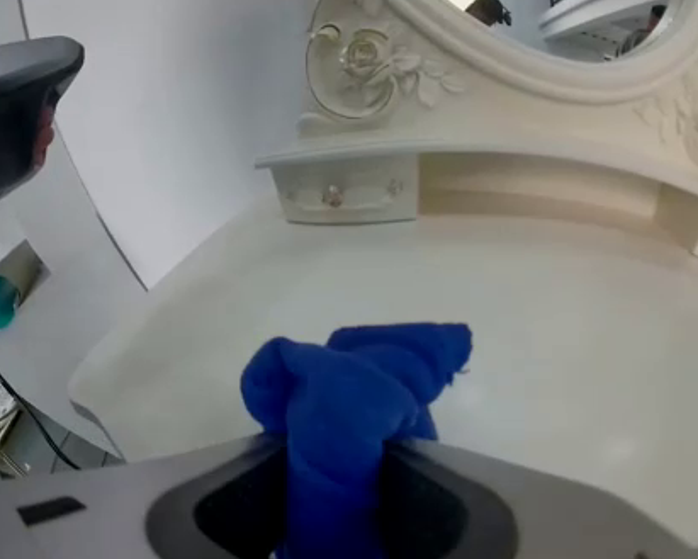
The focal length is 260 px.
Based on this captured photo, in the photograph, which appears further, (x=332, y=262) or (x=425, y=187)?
(x=425, y=187)

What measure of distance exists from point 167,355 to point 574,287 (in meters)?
0.344

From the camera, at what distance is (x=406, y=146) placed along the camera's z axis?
8.88 inches

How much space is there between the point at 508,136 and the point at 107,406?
51.7 cm

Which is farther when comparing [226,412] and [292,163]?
[292,163]

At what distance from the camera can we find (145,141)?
1.522 feet

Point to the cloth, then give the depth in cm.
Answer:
(350, 395), 8.4 cm

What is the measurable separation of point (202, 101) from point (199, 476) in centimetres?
56.0

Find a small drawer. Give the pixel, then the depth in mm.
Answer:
(340, 187), 278 mm

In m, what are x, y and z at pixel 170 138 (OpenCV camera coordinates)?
(-0.372, -0.310, 0.448)

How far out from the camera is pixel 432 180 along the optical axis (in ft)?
1.162

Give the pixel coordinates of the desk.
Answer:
(605, 362)

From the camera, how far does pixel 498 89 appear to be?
26.1 centimetres

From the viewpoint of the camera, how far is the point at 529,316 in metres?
0.162

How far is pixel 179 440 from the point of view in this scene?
12.1cm

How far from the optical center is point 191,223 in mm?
587

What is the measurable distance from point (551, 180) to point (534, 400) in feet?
1.077

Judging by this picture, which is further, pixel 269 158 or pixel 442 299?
pixel 269 158

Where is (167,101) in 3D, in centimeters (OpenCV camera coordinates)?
(-35.4, -36.7, 39.7)

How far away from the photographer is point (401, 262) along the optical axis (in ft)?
0.760
